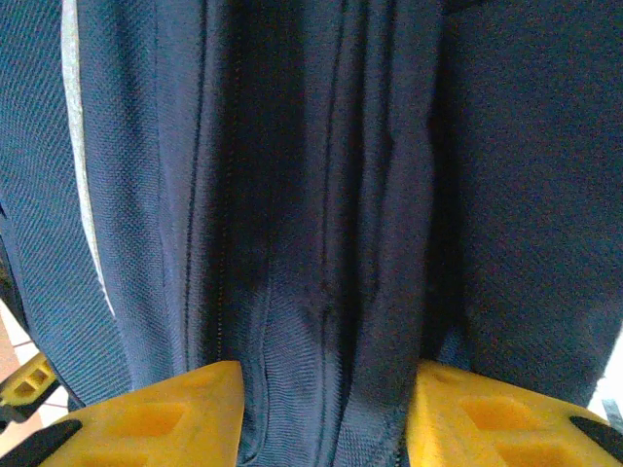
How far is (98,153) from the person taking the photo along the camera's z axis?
0.108 meters

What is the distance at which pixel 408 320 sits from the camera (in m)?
0.080

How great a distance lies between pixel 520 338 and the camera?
0.081 meters

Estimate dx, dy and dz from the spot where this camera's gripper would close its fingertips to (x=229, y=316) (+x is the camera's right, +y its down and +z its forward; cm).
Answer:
(-2.4, -1.3, 0.9)

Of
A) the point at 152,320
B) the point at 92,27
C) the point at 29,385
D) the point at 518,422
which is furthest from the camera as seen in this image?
the point at 29,385

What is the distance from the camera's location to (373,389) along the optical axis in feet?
0.269

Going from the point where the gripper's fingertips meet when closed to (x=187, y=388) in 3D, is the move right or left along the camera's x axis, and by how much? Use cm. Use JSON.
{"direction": "left", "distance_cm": 2.6}

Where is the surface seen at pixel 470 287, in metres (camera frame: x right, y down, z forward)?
(0.035, 0.011, 0.083)

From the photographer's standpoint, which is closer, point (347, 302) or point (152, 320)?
point (347, 302)

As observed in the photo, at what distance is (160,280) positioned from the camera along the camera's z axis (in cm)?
11.9

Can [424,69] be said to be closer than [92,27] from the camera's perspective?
Yes

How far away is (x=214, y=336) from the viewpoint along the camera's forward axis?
10.2cm

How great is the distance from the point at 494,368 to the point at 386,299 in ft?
0.094

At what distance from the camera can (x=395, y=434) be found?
3.23 inches

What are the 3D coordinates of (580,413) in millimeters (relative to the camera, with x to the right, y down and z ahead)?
(44, 29, 63)

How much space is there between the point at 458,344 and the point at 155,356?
0.095 meters

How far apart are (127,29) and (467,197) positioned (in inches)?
3.61

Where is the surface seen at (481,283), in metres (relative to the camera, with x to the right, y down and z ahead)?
(0.037, 0.010, 0.082)

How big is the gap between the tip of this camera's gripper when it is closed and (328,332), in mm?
14

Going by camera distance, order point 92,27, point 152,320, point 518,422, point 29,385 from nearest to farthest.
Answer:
point 518,422 < point 92,27 < point 152,320 < point 29,385

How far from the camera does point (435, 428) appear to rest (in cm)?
6.6

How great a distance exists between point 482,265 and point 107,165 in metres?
0.101

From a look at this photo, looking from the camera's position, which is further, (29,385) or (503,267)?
(29,385)

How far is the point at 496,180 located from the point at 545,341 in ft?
0.116

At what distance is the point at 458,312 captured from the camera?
3.47 inches

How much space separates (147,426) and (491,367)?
0.071 meters

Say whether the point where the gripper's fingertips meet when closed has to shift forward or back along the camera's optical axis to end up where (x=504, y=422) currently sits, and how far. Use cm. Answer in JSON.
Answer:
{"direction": "back", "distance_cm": 2.3}
